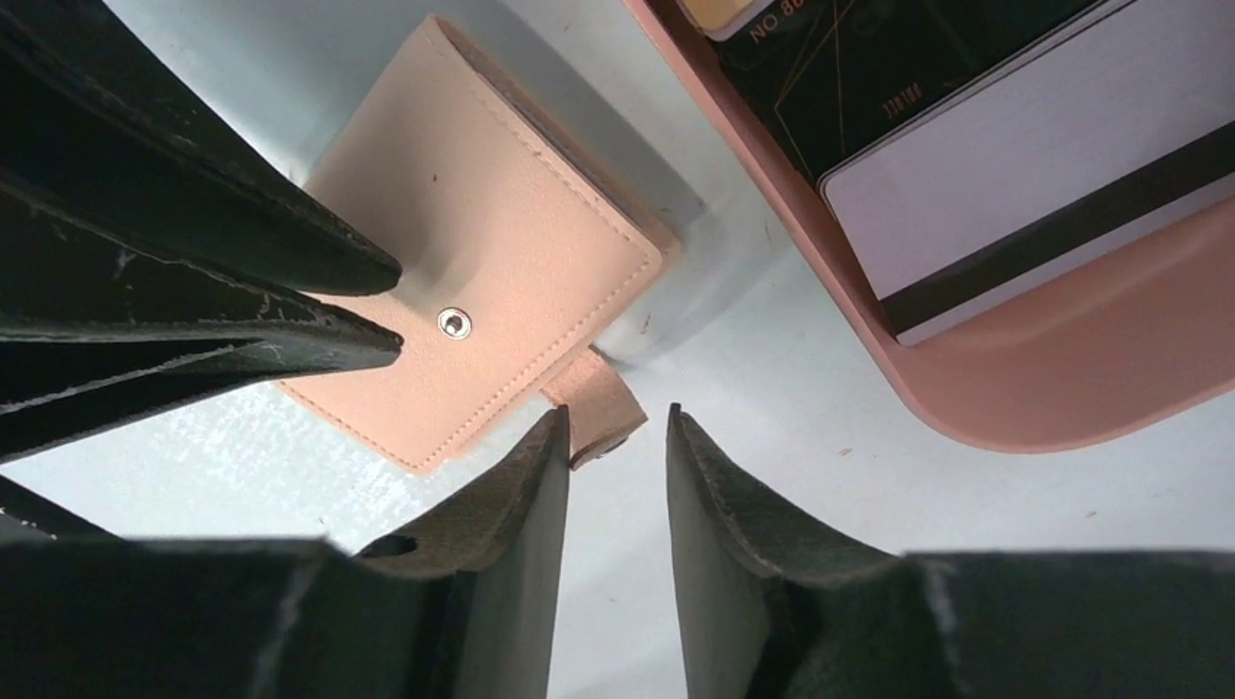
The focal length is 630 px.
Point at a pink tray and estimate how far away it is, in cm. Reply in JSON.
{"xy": [1100, 353], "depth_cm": 14.6}
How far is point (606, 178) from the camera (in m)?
0.153
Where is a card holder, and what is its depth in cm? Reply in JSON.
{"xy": [452, 174], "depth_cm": 13.8}
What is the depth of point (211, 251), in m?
0.114
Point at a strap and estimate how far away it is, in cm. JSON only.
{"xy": [589, 389], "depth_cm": 17.8}
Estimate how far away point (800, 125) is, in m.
0.134
